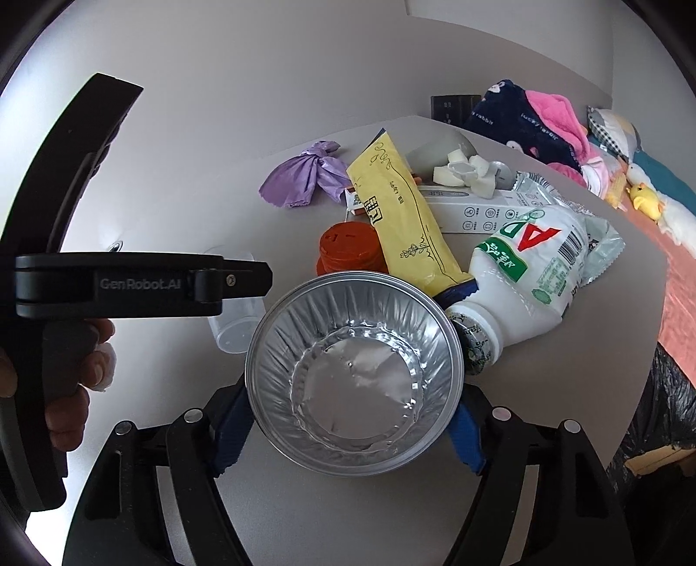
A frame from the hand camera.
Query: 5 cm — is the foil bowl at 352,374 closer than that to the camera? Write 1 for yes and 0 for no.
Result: 0
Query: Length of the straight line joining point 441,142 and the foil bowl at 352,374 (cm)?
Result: 21.1 cm.
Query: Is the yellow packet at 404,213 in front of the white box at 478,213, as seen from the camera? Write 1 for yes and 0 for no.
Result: 1
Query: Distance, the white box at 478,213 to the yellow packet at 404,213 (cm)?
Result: 7.5 cm.
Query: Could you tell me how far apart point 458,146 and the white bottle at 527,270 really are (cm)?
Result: 13.8 cm.
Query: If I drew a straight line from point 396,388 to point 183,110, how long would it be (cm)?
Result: 40.2 cm.
